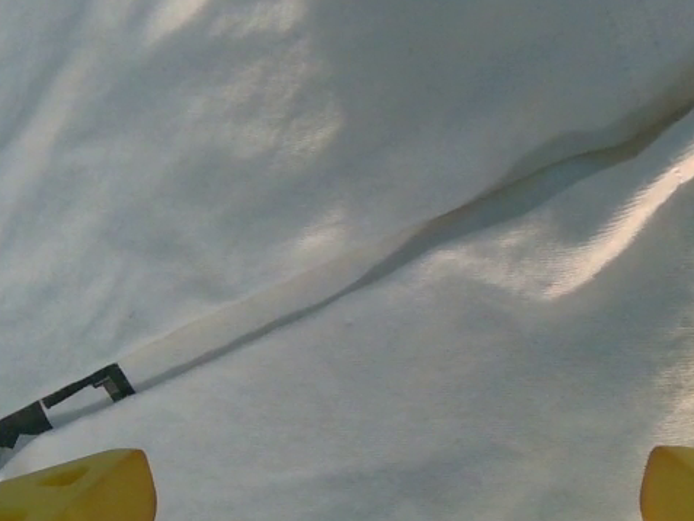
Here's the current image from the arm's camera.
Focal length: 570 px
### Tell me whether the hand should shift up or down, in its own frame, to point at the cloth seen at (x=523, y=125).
Up.

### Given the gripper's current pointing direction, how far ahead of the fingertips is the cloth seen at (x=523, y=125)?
61 millimetres.

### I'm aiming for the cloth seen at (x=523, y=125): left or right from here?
Right.

